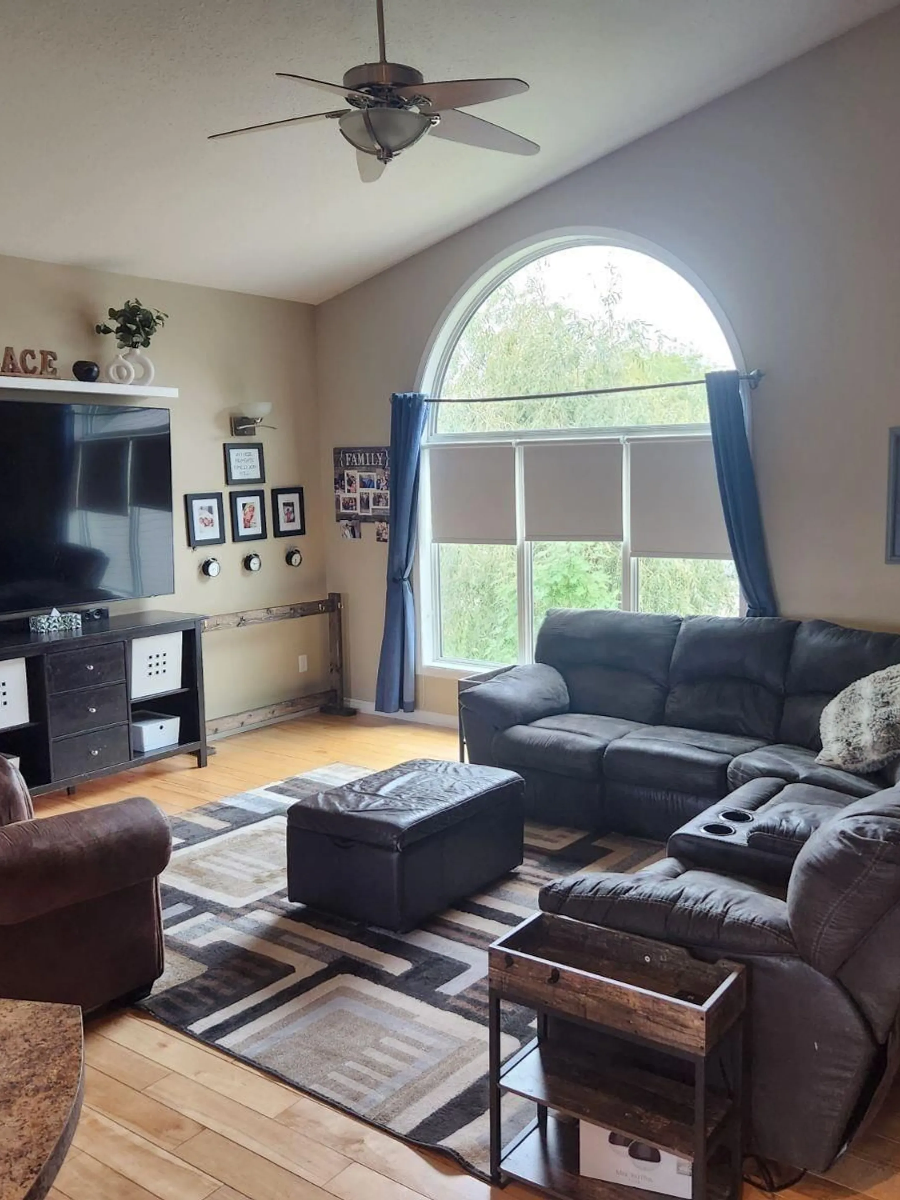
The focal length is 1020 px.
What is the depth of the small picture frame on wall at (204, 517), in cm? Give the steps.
Edge pixels: (204, 493), (204, 546)
True size ≈ 32.8 cm
Size in pixels = 546 − 493 = 53 px
Depth = focal length × true size / size in pixels = 1020 × 32.8 / 53 = 631.2 cm
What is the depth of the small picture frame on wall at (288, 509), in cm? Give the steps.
Edge pixels: (288, 486), (288, 537)
True size ≈ 34.0 cm
Size in pixels = 537 − 486 = 51 px
Depth = focal length × true size / size in pixels = 1020 × 34.0 / 51 = 680.0 cm
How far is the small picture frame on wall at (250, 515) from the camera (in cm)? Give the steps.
Edge pixels: (248, 489), (248, 541)
True size ≈ 33.2 cm
Size in pixels = 541 − 489 = 52 px
Depth = focal length × true size / size in pixels = 1020 × 33.2 / 52 = 651.2 cm
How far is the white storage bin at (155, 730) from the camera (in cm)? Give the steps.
Edge pixels: (130, 732), (180, 732)
True size ≈ 26.9 cm
Size in pixels = 180 − 130 = 50 px
Depth = focal length × true size / size in pixels = 1020 × 26.9 / 50 = 548.8 cm
